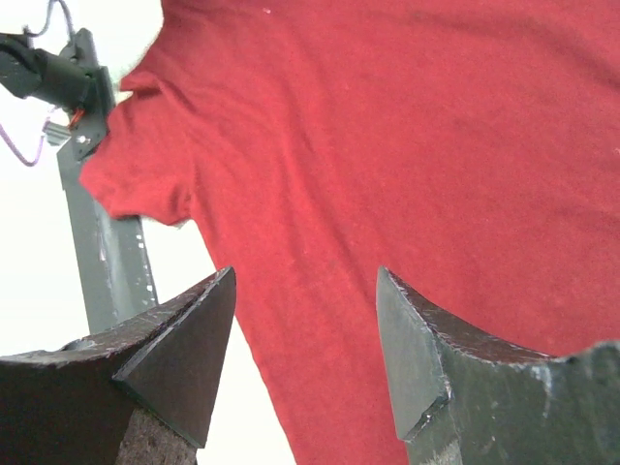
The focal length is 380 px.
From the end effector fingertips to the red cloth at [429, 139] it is 19 cm.
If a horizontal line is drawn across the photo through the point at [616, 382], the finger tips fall above it.
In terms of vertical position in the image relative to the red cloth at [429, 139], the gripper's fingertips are further down.
